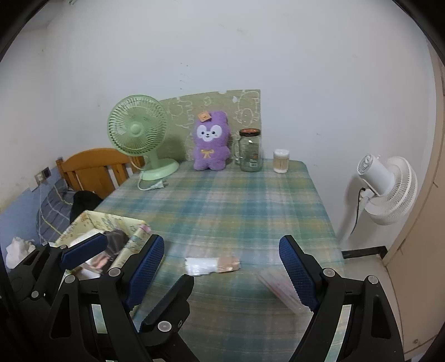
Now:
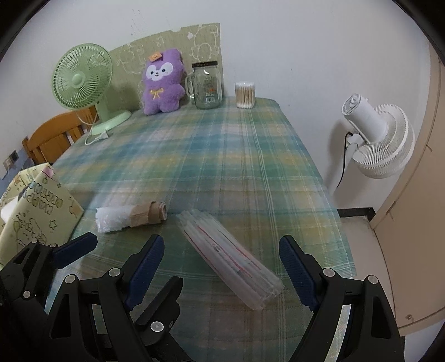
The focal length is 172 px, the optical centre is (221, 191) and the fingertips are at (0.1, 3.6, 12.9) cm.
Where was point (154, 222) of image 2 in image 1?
[233, 270]
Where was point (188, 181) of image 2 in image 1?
[250, 242]
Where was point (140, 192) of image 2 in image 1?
[216, 247]
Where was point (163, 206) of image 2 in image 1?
[239, 260]
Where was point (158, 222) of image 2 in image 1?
[236, 269]
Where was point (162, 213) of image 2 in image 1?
[239, 264]
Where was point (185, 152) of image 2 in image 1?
[243, 217]
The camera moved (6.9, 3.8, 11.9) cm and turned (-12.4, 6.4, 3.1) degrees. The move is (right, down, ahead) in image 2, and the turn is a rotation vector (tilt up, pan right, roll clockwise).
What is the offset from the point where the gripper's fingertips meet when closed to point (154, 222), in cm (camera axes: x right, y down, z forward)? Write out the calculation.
In image 1: (233, 270)
Lens distortion: too large to triangulate
Depth ~ 17.5 cm
Right of the camera ~ -7.3 cm
Down from the camera ~ 3.3 cm
From the fingertips = (right, down, depth) - fingertips = (-7.3, 3.3, 17.5) - (0.1, 3.6, 12.9) = (-7.4, -0.3, 4.6) cm
Is that point where the fingertips would close? no
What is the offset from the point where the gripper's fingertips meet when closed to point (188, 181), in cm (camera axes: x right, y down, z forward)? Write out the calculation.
In image 1: (250, 242)
Lens distortion: too large to triangulate
Depth ~ 23.0 cm
Right of the camera = (x - centre x) * depth / focal length = (188 - 221) * 23.0 / 172 = -4.4 cm
Down from the camera = (y - centre y) * depth / focal length = (181 - 191) * 23.0 / 172 = -1.3 cm
From the fingertips = (right, down, depth) - fingertips = (-4.4, -1.3, 23.0) - (0.1, 3.6, 12.9) = (-4.5, -4.9, 10.1) cm
Is that point where the fingertips would close? no
